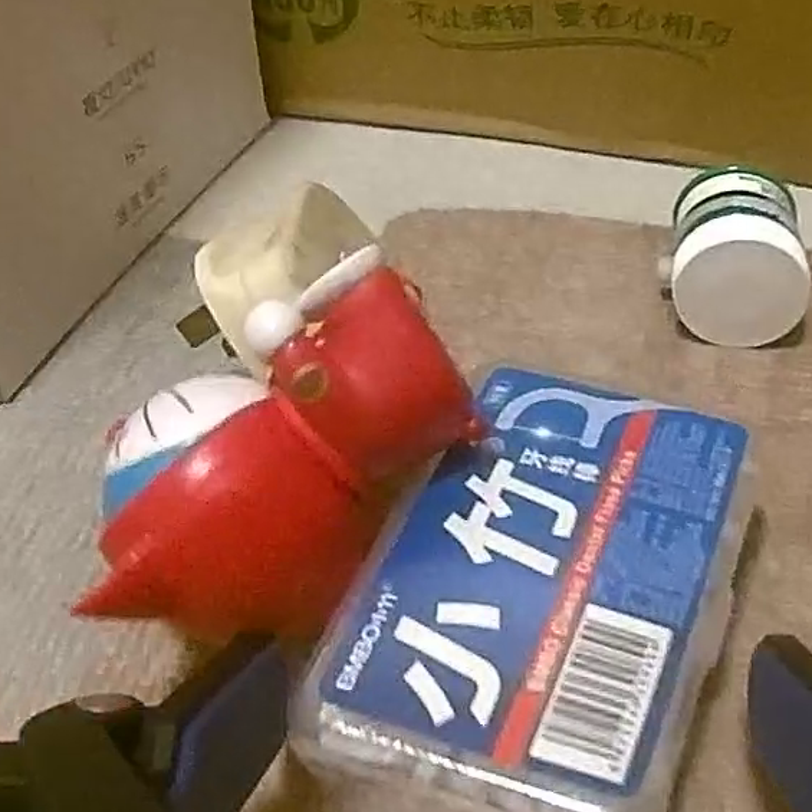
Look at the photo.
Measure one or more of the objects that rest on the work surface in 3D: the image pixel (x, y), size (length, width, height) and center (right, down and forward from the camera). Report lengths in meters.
1. red cartoon figurine: [233, 505], [0.064, 0.032, 0.060], [-0.019, 0.019, 0.168] m

